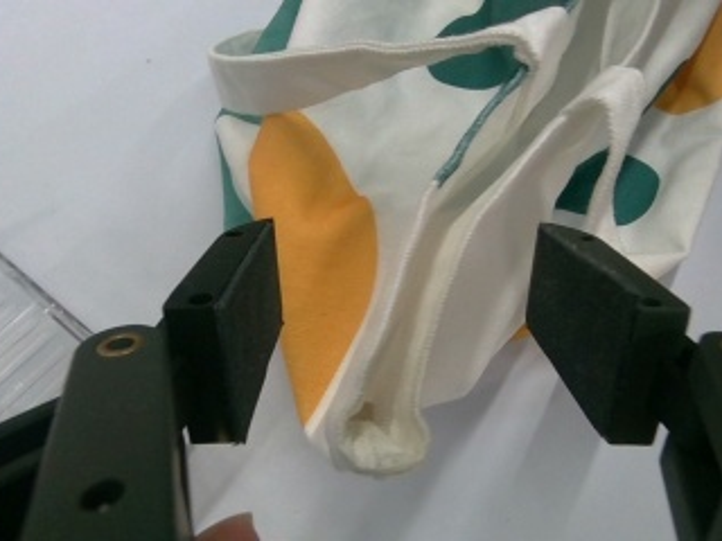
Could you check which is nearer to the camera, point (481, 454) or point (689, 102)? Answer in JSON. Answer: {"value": "point (481, 454)"}
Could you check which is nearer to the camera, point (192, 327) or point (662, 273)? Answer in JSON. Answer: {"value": "point (192, 327)"}
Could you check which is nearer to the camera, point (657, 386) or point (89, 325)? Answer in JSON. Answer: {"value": "point (657, 386)"}
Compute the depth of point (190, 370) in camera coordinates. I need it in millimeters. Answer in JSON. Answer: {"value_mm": 80}
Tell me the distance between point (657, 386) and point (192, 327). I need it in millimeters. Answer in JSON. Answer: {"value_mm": 75}
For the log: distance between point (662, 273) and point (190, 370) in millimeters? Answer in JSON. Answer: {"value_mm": 207}
